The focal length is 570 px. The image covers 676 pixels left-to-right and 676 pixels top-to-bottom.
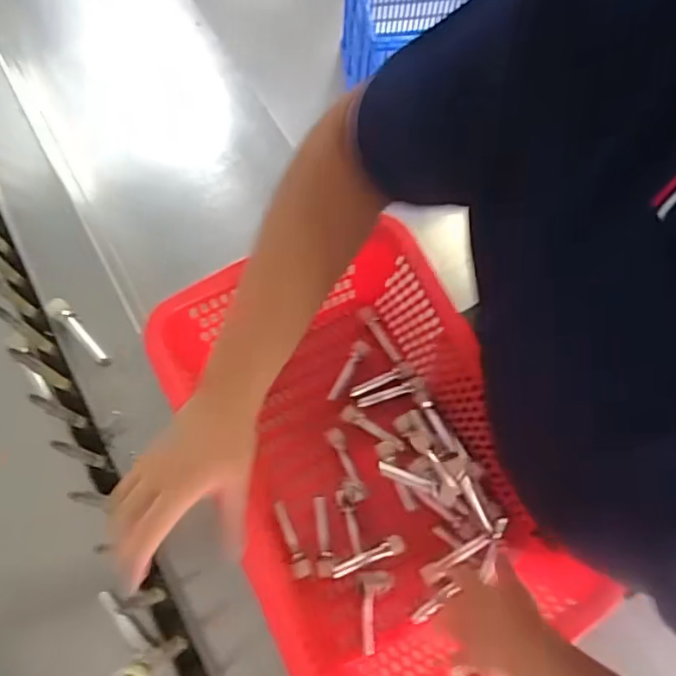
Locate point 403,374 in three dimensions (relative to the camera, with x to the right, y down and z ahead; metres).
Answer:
(0.091, 0.050, 0.799)

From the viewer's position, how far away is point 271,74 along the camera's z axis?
70.78 inches

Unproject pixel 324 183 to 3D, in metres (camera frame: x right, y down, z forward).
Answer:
(-0.012, -0.126, 0.458)

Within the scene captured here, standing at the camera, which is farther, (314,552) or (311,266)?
(314,552)

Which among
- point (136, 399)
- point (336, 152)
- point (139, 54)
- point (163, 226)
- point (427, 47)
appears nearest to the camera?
point (427, 47)

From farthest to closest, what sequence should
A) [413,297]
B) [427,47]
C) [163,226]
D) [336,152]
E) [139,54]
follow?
[139,54] → [163,226] → [413,297] → [336,152] → [427,47]

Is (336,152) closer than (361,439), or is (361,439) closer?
(336,152)

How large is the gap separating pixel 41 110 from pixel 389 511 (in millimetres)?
852

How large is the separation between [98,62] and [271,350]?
828 millimetres

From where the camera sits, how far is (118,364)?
2.149 ft

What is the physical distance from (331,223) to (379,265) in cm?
30.5

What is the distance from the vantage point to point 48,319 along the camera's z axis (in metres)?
0.66

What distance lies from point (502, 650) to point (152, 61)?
1.02 meters

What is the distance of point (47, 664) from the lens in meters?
0.65

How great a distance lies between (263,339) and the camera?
46.9 cm

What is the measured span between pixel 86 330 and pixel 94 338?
1.4 cm

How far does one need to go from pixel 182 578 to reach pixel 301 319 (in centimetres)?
34.0

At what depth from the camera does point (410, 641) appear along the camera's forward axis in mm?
687

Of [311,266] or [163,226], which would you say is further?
[163,226]

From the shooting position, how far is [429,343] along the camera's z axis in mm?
739

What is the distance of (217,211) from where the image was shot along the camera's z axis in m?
0.91

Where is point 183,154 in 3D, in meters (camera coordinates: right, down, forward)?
(-0.256, -0.303, 0.917)

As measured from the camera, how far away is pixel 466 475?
71.5cm
